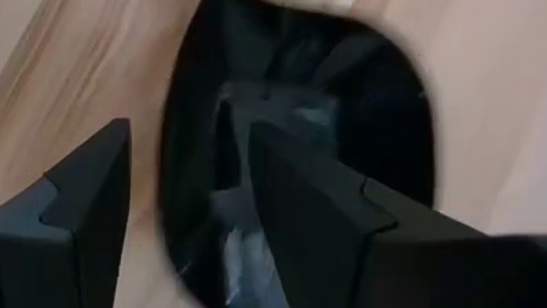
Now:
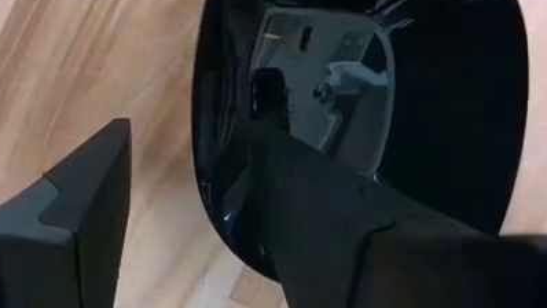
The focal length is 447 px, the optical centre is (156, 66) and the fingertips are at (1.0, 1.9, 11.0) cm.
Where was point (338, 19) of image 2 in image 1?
[284, 92]
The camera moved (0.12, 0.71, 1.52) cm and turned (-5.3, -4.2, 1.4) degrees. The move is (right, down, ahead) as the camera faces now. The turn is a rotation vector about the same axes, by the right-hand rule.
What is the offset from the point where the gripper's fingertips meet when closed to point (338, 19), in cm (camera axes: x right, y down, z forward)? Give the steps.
Same point in image 1: (284, 92)
Lens distortion: small
Without the rotation = (284, 92) rotated by (5.3, 4.2, -1.4) degrees = (320, 47)
Parallax in y = 47 - 19 = 28 px
Pixels from centre = 47 - 66 = -19 px
Depth = (focal length * move down - pixels from centre * move ahead) / parallax = (447 * 0.71 - (-19) * 1.52) / 28 = (317.37 - (-28.88)) / 28 = 346.25 / 28 = 12.4 cm
Right of the camera = (x - centre x) * depth / focal length = (338 - 156) * 12.4 / 447 = 5.0 cm
Down from the camera = (y - centre y) * depth / focal length = (19 - 66) * 12.4 / 447 = -1.3 cm
From the fingertips = (right, down, depth) - fingertips = (5.0, -1.3, 12.4) - (1.0, 1.9, 11.0) = (4.0, -3.2, 1.4) cm
If I closed now, would that point be between the fingertips? no
